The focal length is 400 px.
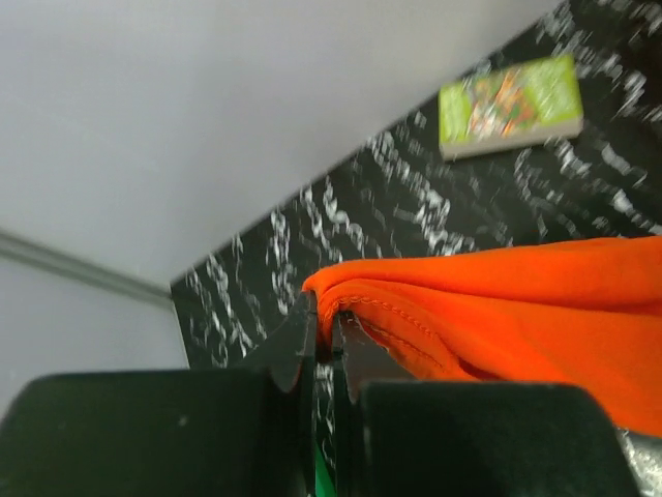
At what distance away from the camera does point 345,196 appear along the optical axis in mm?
720

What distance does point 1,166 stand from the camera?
1.652 feet

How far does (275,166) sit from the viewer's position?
70.1cm

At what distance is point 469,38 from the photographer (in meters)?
0.656

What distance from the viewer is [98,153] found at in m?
0.545

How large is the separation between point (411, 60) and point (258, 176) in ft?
1.034

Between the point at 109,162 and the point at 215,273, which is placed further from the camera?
the point at 215,273

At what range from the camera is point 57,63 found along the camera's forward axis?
0.443 metres

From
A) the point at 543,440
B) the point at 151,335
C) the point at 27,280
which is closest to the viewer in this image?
the point at 543,440

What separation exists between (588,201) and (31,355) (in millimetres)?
780

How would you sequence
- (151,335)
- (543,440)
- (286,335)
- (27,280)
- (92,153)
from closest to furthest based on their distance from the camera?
1. (543,440)
2. (286,335)
3. (92,153)
4. (27,280)
5. (151,335)

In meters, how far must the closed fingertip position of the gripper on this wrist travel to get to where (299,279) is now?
0.554

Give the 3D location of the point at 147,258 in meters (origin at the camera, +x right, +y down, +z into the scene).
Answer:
(-0.343, 0.011, 0.743)

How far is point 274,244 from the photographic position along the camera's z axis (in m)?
0.751

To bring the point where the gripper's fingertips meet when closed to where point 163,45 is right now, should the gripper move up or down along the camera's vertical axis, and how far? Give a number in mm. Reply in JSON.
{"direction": "up", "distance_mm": 265}

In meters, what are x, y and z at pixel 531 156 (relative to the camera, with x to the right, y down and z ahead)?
(0.299, -0.144, 0.602)

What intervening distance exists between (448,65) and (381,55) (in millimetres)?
145

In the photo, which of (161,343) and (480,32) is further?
(161,343)

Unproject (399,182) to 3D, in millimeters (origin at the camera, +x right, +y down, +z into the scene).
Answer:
(114, -118, 684)

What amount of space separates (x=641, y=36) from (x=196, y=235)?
788 millimetres

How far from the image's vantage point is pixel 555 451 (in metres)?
0.031

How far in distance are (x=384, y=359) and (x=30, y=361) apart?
2.020ft

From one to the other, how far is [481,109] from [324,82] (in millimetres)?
252

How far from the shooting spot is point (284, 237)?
74.6 centimetres

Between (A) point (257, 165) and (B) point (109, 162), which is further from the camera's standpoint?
(A) point (257, 165)

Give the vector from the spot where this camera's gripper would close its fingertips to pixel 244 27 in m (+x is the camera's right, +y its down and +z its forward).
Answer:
(-0.107, -0.298, 0.347)

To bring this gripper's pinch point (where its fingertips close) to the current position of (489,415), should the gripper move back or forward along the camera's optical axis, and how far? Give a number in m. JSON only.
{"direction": "back", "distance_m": 0.117}
